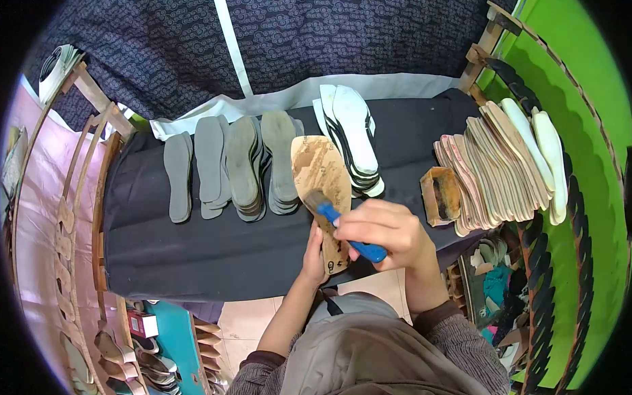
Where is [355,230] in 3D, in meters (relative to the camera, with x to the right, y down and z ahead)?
(0.037, 0.031, 0.192)

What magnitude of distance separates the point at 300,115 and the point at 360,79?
374 millimetres

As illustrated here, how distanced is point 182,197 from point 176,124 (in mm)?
342

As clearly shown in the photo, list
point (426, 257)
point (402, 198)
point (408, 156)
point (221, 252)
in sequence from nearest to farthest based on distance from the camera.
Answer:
point (426, 257)
point (221, 252)
point (402, 198)
point (408, 156)

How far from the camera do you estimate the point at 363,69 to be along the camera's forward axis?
0.640 meters

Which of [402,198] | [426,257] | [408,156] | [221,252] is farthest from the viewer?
[408,156]

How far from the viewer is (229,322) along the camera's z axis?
3.748ft

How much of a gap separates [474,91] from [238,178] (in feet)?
3.298

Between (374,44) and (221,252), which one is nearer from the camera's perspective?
(221,252)

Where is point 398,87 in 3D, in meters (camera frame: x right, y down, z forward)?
(0.347, -0.465, 0.744)

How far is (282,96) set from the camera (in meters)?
0.673

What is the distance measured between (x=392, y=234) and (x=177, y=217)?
47.0 cm

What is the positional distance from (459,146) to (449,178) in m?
0.083

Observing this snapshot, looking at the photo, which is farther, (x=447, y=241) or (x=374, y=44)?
(x=374, y=44)

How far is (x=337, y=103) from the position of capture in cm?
45.7

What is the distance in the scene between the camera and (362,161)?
405mm

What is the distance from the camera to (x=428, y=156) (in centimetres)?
50.9

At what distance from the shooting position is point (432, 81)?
72.9 centimetres

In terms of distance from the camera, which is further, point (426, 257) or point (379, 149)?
point (379, 149)

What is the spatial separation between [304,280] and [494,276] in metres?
0.820

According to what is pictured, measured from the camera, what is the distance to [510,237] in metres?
0.637

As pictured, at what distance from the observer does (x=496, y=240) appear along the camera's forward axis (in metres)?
0.610

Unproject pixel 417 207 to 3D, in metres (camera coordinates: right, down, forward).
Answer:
(0.236, 0.025, 0.448)
